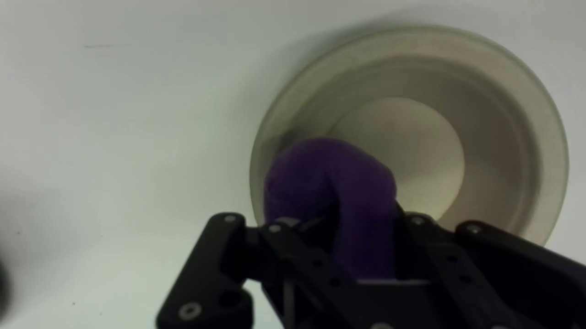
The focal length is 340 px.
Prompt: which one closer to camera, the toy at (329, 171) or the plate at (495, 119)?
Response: toy

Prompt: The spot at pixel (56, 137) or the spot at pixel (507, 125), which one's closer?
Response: spot at pixel (507, 125)

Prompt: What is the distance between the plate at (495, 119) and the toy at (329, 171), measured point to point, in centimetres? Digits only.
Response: 9.4

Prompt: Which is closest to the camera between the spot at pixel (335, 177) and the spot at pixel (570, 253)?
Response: spot at pixel (335, 177)

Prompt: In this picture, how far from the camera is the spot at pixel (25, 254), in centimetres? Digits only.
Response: 24.6

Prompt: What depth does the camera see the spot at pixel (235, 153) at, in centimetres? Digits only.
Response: 21.2

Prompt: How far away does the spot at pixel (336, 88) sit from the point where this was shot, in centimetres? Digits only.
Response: 17.6

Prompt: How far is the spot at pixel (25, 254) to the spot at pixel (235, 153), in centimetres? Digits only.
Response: 17.8

